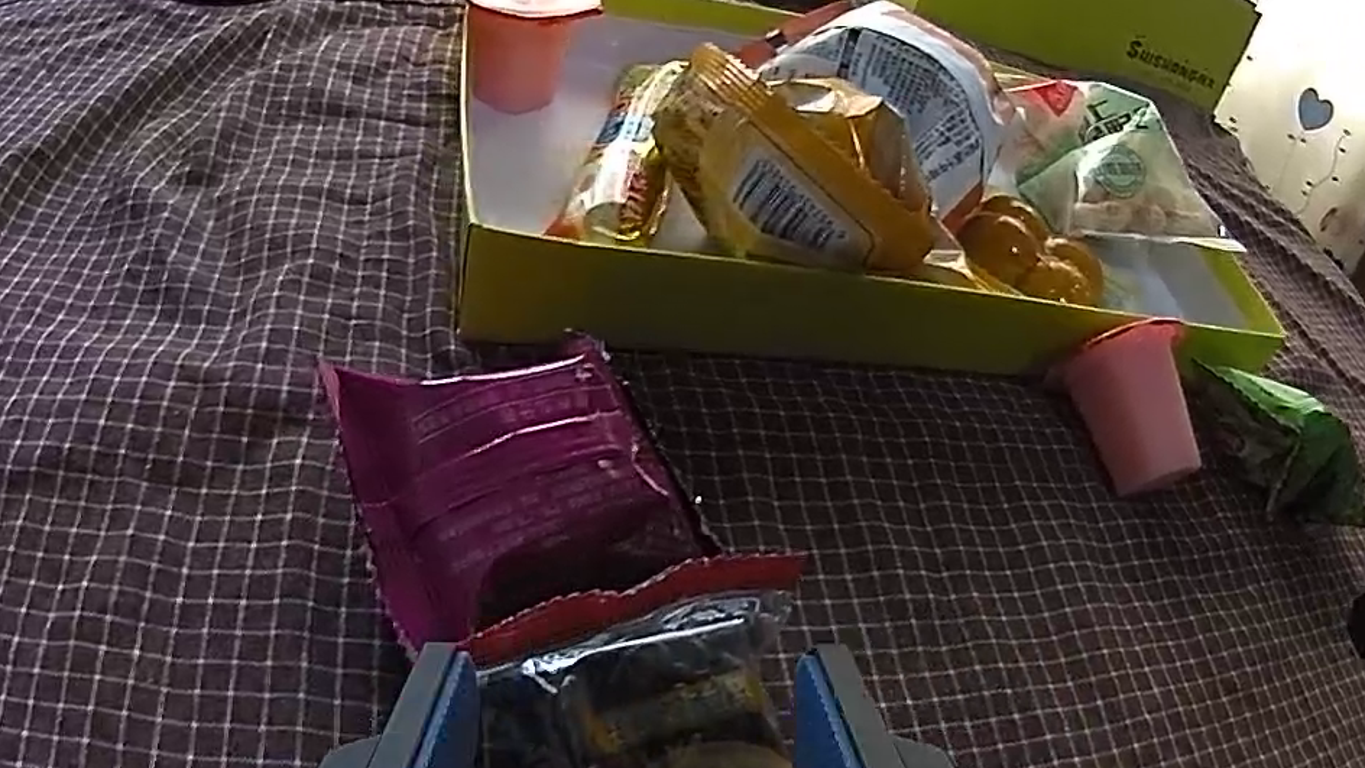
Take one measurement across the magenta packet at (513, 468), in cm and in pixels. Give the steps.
Actual size ≈ 5.6 cm
Edges: (357, 513), (646, 431)
Size in the image = √((646 - 357)² + (513 - 431)²) = 300 px
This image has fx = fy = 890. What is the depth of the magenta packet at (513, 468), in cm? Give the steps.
Distance from the camera = focal length · actual size / size in the image = 890 · 5.6 / 300 = 16.6 cm
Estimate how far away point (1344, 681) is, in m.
0.200
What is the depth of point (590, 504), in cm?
15.6
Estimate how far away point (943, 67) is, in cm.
24.5
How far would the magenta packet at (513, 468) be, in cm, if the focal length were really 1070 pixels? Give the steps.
Distance from the camera = focal length · actual size / size in the image = 1070 · 5.6 / 300 = 20.0 cm
